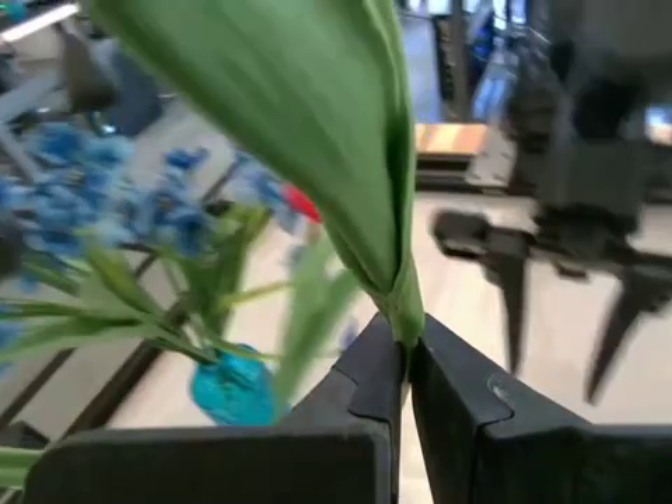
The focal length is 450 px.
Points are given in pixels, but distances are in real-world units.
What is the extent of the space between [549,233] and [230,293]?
20.6 cm

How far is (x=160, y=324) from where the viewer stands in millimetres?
292

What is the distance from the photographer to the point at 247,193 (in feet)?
0.85

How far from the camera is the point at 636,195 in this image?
0.713 feet

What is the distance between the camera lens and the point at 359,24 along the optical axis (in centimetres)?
7.8

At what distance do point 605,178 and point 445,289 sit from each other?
277 millimetres

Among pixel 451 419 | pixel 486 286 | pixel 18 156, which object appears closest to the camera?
pixel 451 419

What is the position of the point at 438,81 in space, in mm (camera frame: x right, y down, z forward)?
(588, -969, 2555)

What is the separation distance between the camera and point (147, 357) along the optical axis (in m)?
0.52

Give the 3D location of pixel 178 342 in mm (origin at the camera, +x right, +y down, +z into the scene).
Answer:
(-106, 61, 311)

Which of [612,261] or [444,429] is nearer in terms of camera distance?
[444,429]

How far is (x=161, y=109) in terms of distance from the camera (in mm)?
3473

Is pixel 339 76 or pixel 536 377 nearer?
pixel 339 76

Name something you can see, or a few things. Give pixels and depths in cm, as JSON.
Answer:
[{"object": "broad green leaf", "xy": [318, 112], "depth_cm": 7.6}]

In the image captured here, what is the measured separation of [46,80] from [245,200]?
11.465ft

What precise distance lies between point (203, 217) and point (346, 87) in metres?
0.20

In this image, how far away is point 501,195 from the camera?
0.57 metres

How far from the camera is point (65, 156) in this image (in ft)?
0.92
